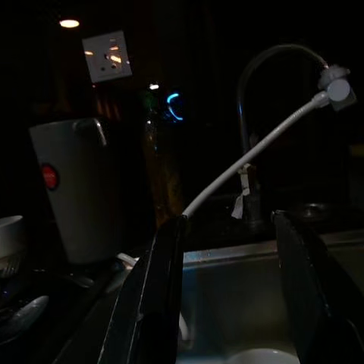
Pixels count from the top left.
Query: What length does the grey canister @ (76, 190) have?
Result: 239 mm
Query: What's the minimum gripper opening that fits around the grey canister @ (76, 190)?
Result: 119 mm
